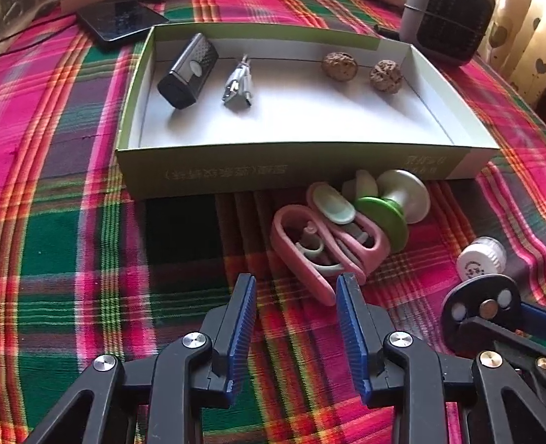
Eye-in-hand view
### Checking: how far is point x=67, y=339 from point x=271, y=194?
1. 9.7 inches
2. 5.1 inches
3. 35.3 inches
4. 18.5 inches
2.

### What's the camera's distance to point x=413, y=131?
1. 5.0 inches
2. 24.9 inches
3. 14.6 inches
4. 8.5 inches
4.

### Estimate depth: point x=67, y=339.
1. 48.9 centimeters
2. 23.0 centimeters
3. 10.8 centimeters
3.

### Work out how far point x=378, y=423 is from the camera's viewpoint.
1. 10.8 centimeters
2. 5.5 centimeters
1.

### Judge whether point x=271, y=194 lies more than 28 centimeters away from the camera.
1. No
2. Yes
1.

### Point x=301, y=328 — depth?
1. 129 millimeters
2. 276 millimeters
1.

